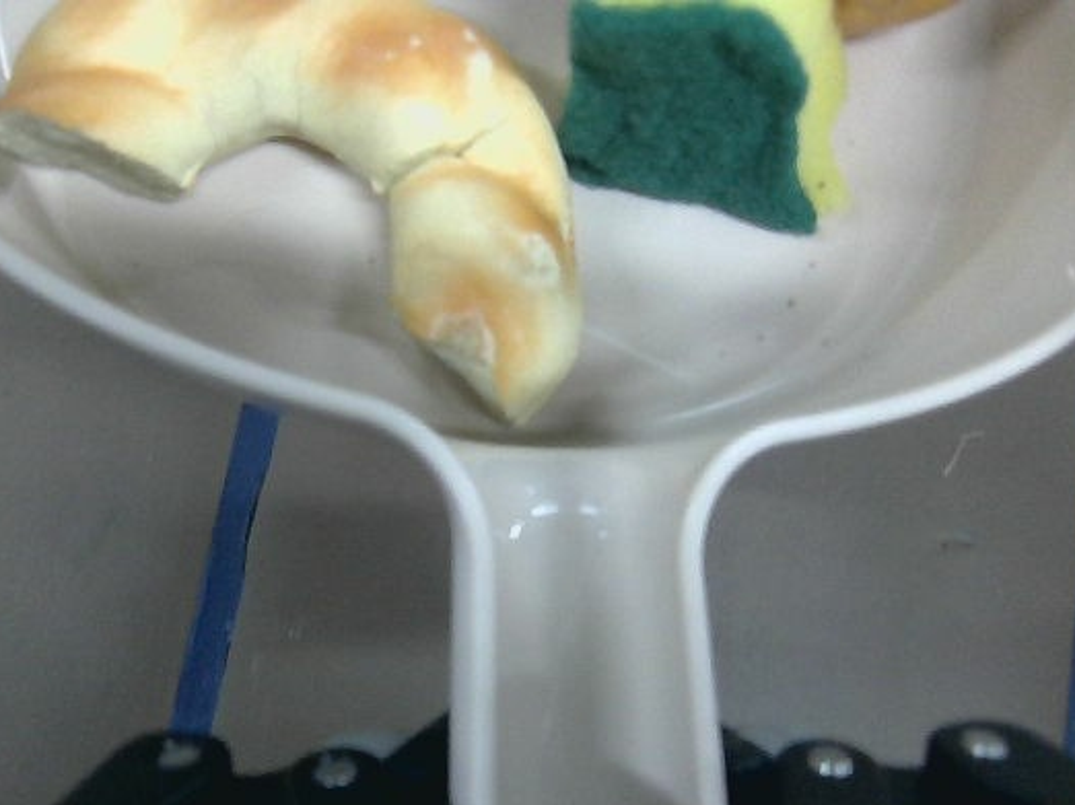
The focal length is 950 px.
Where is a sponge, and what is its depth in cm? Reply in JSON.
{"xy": [703, 101], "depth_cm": 18.2}
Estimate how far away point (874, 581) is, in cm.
27.3
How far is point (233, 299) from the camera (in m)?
0.180
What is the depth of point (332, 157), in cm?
18.8
